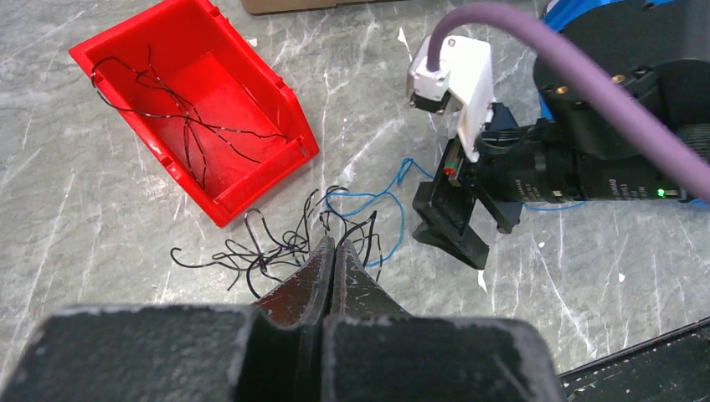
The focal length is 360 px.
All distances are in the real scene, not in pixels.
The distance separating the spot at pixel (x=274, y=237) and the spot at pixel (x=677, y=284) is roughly 478 mm.
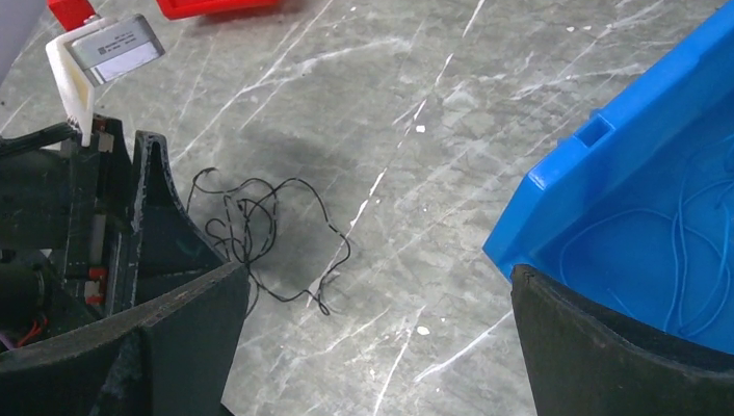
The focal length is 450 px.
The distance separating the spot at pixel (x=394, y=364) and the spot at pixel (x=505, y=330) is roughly 78 mm.
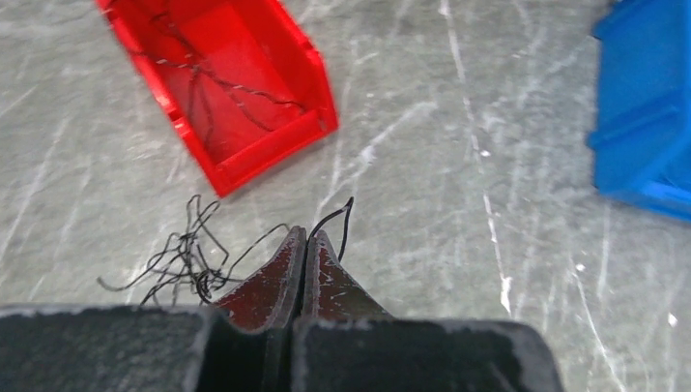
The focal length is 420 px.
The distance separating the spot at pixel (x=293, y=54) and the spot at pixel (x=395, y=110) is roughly 121 mm.
